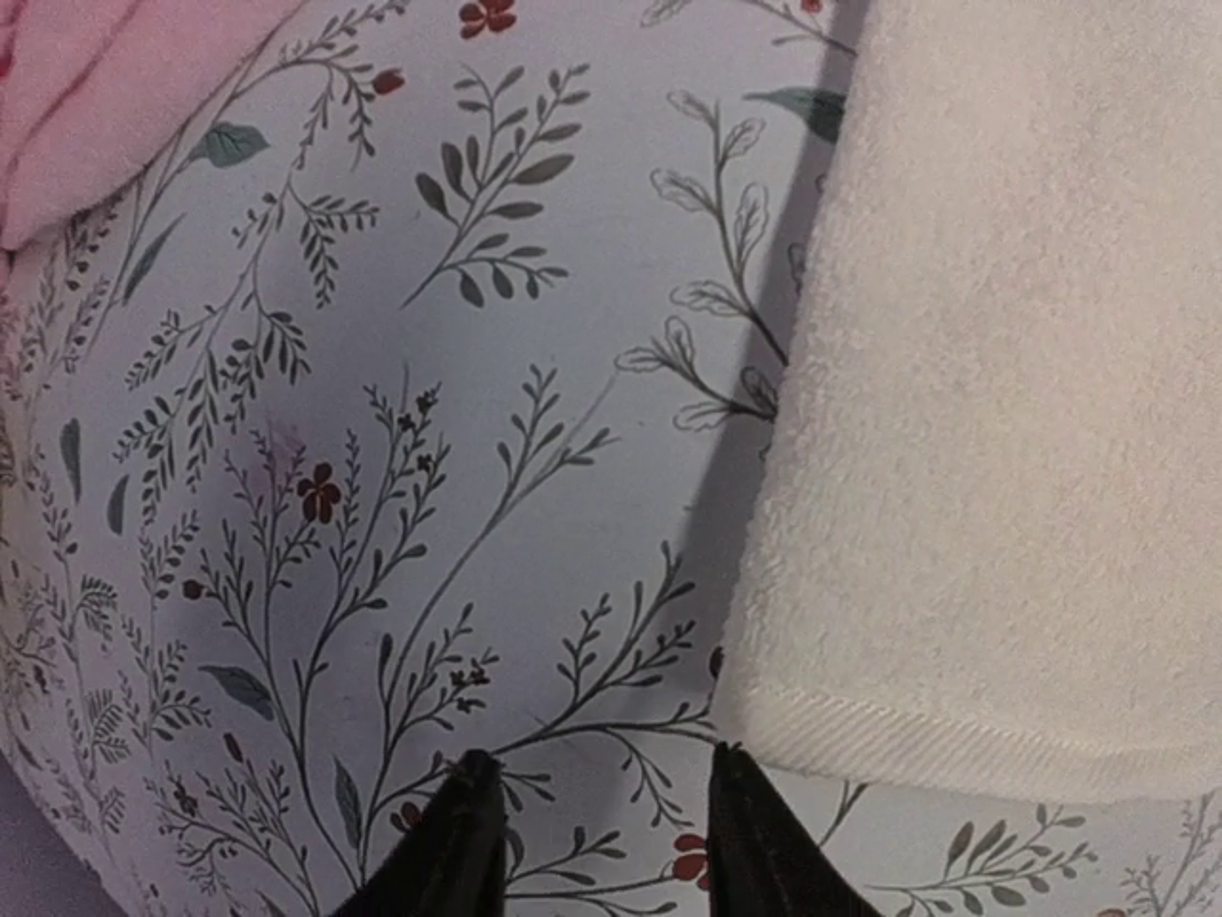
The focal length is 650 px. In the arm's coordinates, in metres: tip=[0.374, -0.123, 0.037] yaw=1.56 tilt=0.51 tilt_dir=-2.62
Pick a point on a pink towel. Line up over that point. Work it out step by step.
Pink towel: at (104, 77)
Going straight down, the gripper lands at: (655, 699)
Gap right in the image ≈ -0.185 m
Gap up in the image ≈ 0.183 m
Image right, in the arm's axes = (cos(yaw), sin(yaw)) = (cos(1.56), sin(1.56)) = (0.011, 1.000)
Image up, in the arm's axes = (-sin(yaw), cos(yaw)) = (-1.000, 0.011)
Move = gap right × image right + gap up × image up = -0.185 × (0.011, 1.000) + 0.183 × (-1.000, 0.011) = (-0.185, -0.183) m
New position = tip + move = (0.374, -0.123) + (-0.185, -0.183) = (0.189, -0.306) m
Distance to move = √((-0.185)² + (-0.183)²) = 0.260 m
Lined up before moving (within 0.02 m)? 0.260 ≥ 0.02, so no
